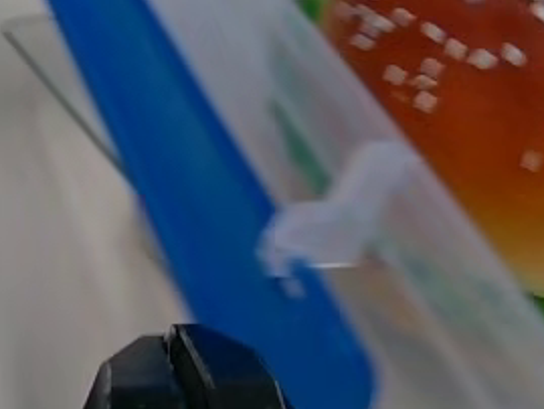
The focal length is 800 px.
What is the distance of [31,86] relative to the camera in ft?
0.831

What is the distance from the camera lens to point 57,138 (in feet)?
0.779

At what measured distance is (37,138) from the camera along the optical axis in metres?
0.236

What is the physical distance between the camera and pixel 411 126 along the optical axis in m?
0.132

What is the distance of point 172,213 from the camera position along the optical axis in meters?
0.129

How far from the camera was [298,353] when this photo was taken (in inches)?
4.21

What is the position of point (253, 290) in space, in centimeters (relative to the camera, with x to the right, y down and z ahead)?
(-0.3, 1.2, 11.3)

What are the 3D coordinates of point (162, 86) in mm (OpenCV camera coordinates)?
(-19, -21, 142)

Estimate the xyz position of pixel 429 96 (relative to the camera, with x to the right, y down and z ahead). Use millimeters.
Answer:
(24, -17, 133)

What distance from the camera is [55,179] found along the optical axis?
0.736 ft

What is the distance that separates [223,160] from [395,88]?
0.099 ft

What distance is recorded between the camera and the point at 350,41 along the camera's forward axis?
0.465 feet

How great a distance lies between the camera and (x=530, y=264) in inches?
5.30
